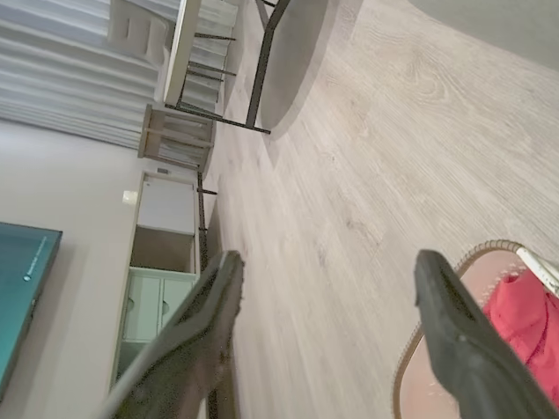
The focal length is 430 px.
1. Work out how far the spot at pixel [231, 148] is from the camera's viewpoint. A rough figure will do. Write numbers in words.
two hundred ninety centimetres
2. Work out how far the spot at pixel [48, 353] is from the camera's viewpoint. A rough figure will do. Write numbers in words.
two hundred fifty centimetres
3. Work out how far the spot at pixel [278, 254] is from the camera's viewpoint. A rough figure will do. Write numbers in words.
one hundred sixty-two centimetres
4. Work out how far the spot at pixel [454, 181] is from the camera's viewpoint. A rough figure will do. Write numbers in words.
seventy-three centimetres
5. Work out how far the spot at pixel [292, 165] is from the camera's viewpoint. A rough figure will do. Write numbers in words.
one hundred sixty-two centimetres
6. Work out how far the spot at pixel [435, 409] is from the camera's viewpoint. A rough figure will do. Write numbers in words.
fifty-five centimetres
